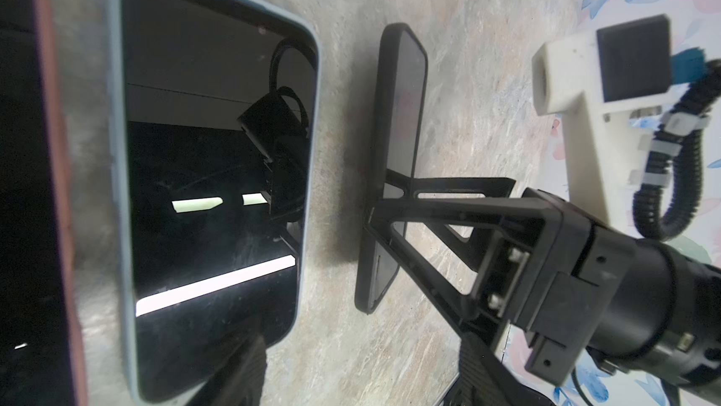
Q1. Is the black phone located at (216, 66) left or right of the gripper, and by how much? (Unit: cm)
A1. left by 5.0 cm

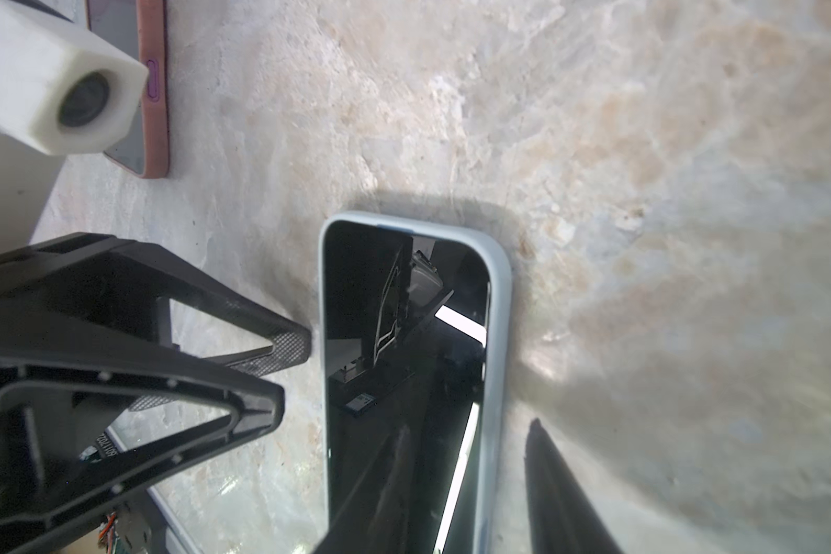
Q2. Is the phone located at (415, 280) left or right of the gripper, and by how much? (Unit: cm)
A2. left by 1.5 cm

